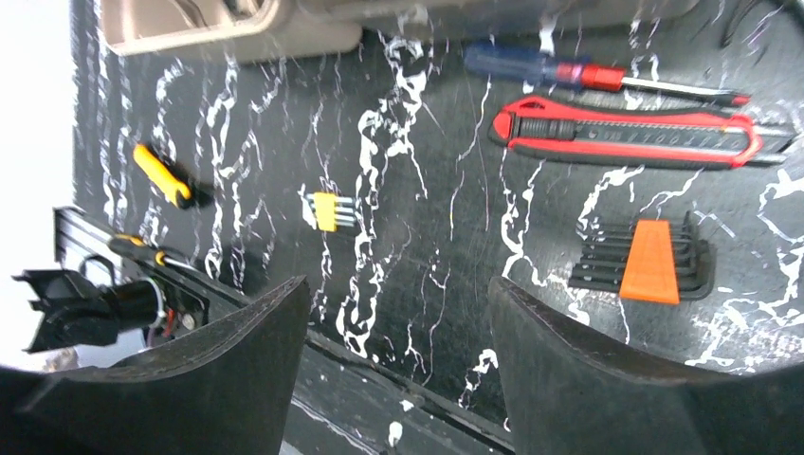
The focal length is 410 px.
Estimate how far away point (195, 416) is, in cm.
6.9
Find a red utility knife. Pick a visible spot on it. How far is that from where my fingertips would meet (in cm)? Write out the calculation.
Where the fingertips would meet: pixel (380, 280), depth ~ 14.9 cm
Red utility knife: pixel (557, 132), depth ~ 25.4 cm
Forward = object depth - fingertip depth = 25.4 - 14.9 = 10.5 cm
Right of the fingertips ~ 10.3 cm
Down from the fingertips ~ -7.9 cm
Straight-line distance = sqrt(forward**2 + right**2 + down**2) = sqrt(10.5**2 + 10.3**2 + (-7.9)**2) = 16.7 cm
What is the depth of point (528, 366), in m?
0.10
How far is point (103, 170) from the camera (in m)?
0.60
